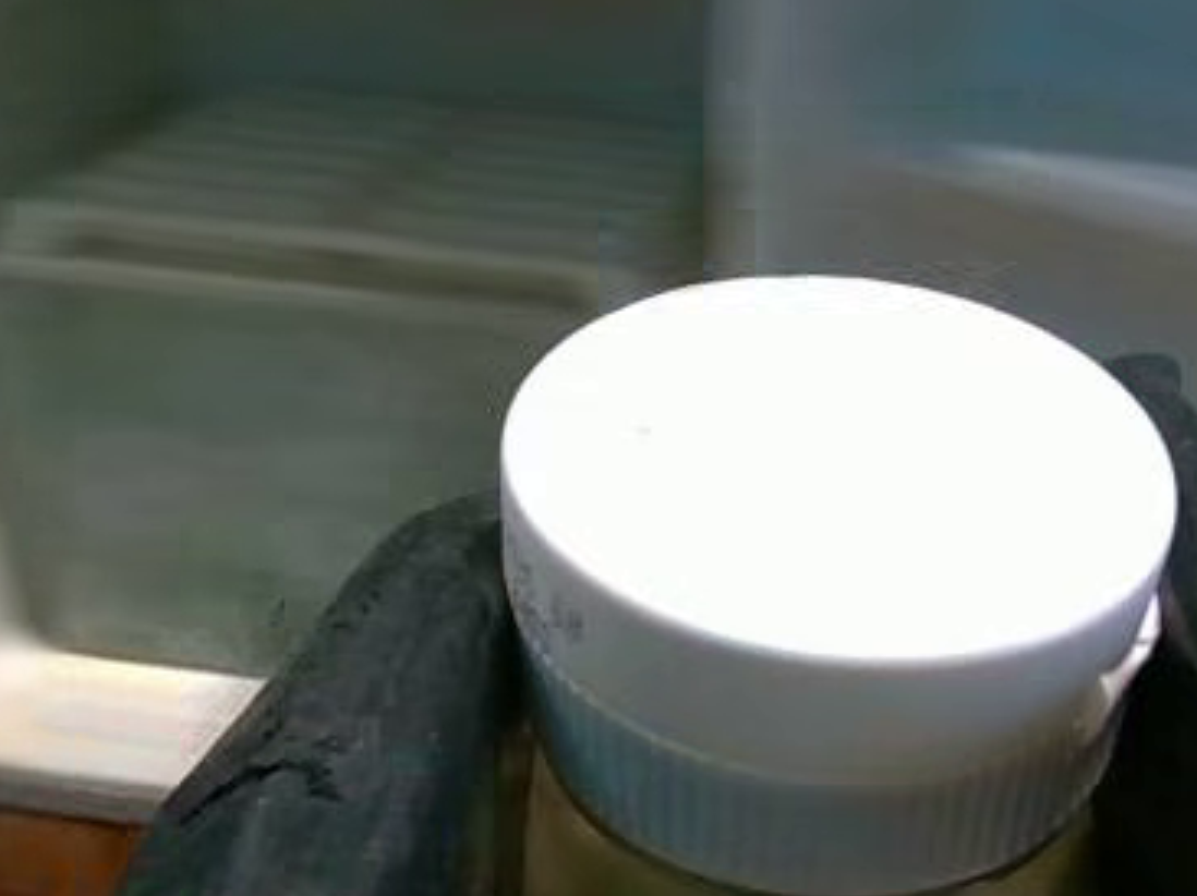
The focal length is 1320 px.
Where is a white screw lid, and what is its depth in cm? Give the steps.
Position in the image: (838, 528)
Endpoints: (511, 590), (1152, 590)
Apparent span = 1152 - 511 = 641 px
True span ~ 3.4 cm
Depth = focal length * true span / apparent span = 1320 * 3.4 / 641 = 7.0 cm
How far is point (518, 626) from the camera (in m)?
0.075
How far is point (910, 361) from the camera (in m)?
0.083
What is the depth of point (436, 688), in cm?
6.8
